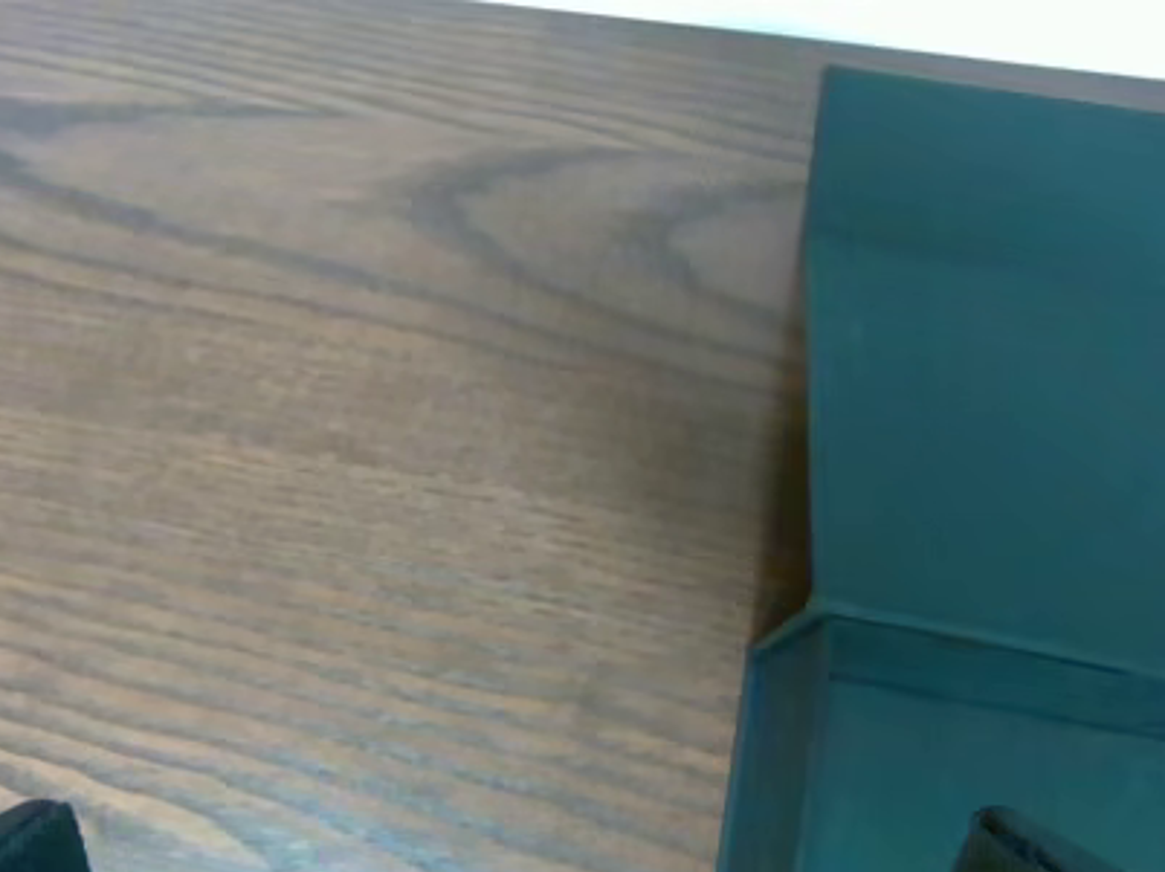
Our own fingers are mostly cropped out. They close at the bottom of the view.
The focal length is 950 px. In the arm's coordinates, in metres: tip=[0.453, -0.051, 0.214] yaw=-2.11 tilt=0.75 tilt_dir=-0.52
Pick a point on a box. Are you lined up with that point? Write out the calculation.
Box: at (1105, 641)
Where the gripper would land, going straight down: (517, 820)
Offset right in the picture ≈ 0.151 m
Offset up in the picture ≈ 0.045 m
Picture right, in the arm's axes = (cos(yaw), sin(yaw)) = (cos(-2.11), sin(-2.11)) = (-0.513, -0.858)
Picture up, in the arm's axes = (-sin(yaw), cos(yaw)) = (0.858, -0.513)
Move = offset right × picture right + offset up × picture up = 0.151 × (-0.513, -0.858) + 0.045 × (0.858, -0.513) = (-0.039, -0.153) m
Goal = tip + move = (0.453, -0.051) + (-0.039, -0.153) = (0.414, -0.204) m
Length of the move = √((-0.039)² + (-0.153)²) = 0.158 m
Lined up (within 0.02 m)? 0.158 ≥ 0.02, so no
